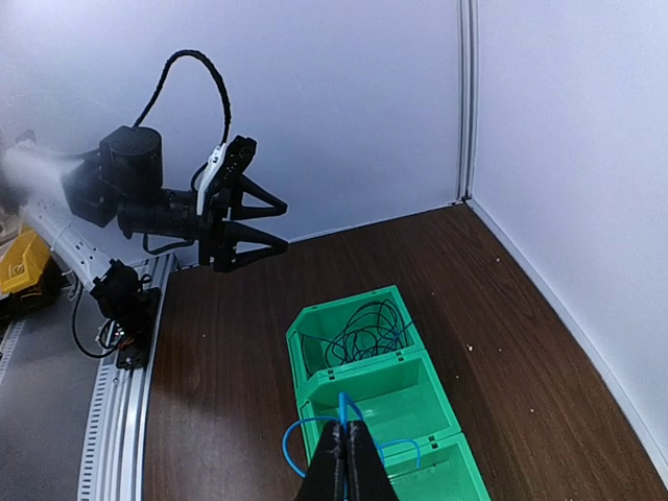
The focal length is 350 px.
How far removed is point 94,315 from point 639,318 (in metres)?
1.006

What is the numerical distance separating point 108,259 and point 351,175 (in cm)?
51.8

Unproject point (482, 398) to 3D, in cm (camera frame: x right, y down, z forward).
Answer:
(20.2, 21.1, 44.0)

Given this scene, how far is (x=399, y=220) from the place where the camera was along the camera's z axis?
30.46 inches

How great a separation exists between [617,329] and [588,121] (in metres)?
0.308

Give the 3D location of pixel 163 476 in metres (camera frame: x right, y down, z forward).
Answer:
(-0.252, 0.327, 0.391)

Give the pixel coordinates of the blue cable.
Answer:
(284,443)

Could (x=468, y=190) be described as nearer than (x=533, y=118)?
No

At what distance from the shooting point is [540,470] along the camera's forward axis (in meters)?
0.342

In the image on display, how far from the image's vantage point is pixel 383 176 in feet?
2.556

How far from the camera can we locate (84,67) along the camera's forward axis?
483 millimetres

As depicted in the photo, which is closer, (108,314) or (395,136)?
(108,314)

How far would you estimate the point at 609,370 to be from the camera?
42.4 cm

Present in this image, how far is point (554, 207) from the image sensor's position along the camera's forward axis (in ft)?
1.715

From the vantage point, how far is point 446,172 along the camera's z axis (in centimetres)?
81.0

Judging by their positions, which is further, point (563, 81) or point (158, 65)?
point (158, 65)

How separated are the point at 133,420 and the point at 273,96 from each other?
2.043 ft

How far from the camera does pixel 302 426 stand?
1.356 ft

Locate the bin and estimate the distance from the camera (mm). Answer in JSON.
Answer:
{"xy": [297, 360], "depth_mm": 494}
